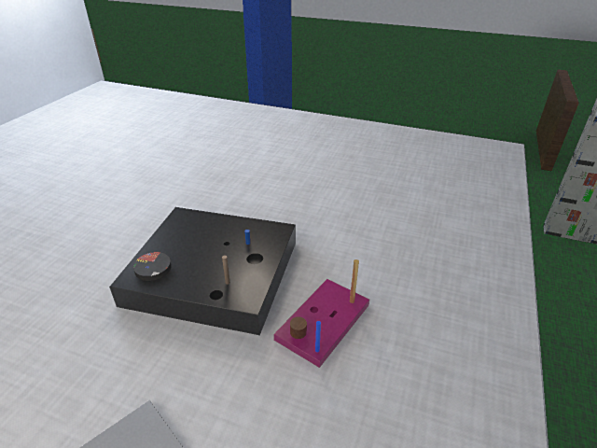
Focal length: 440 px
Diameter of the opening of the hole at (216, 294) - 0.014 m
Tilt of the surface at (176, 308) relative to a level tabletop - 90°
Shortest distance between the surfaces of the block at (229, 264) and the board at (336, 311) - 0.016 m
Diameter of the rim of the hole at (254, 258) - 0.020 m
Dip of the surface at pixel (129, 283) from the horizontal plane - 0°
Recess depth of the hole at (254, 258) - 0.007 m
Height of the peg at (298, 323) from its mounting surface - 0.014 m
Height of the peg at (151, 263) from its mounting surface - 0.007 m
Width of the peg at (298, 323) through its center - 0.017 m
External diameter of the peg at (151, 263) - 0.040 m
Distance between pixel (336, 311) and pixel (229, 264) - 0.132 m
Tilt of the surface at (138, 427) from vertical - 90°
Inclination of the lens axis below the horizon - 37°
